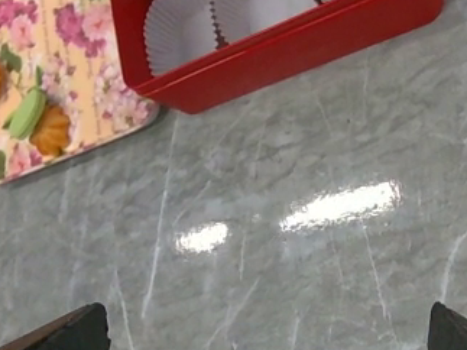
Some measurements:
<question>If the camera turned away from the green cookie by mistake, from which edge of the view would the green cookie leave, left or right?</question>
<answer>Left.</answer>
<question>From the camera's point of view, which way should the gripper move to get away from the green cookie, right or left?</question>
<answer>Right.</answer>
